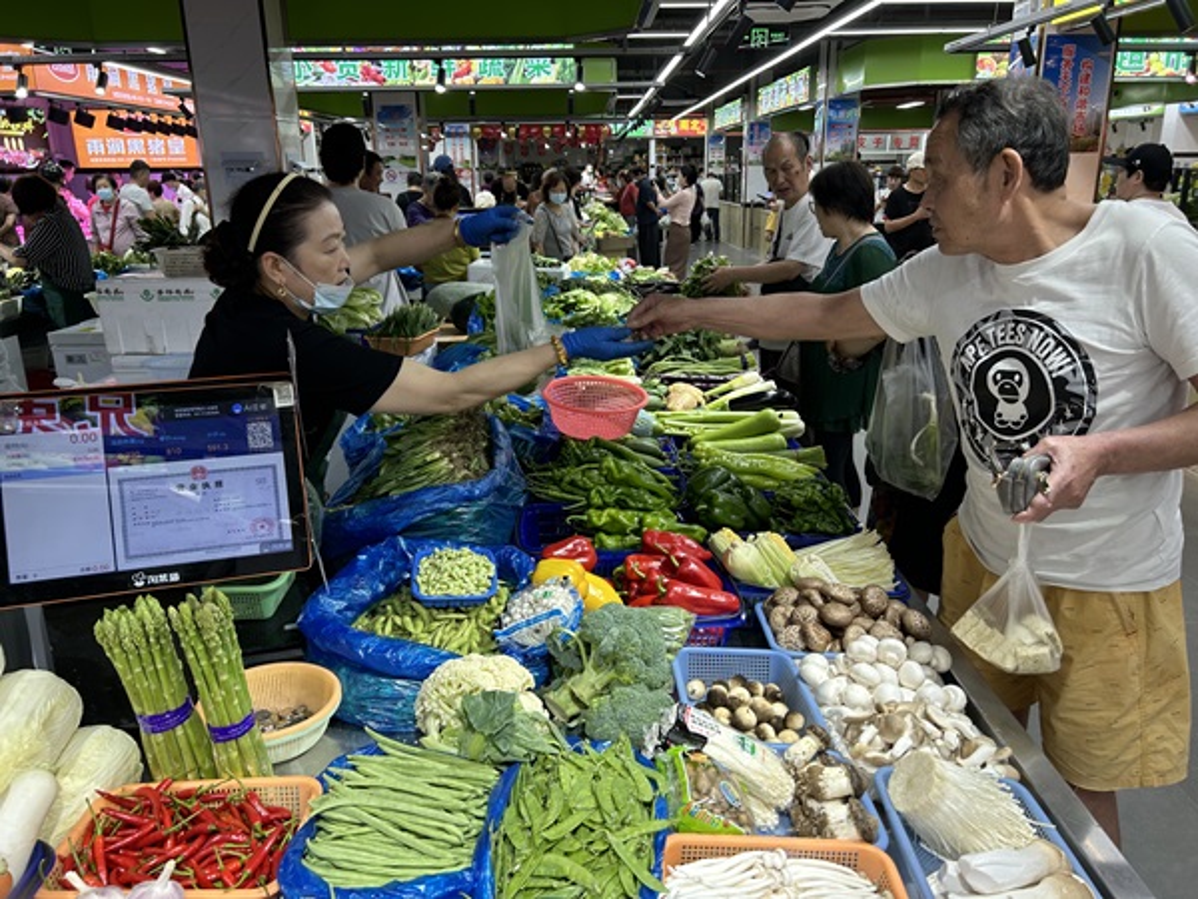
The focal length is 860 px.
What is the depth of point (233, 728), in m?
1.74
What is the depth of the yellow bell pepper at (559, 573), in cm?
253.7
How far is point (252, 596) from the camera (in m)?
2.29
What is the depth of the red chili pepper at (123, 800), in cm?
170.5
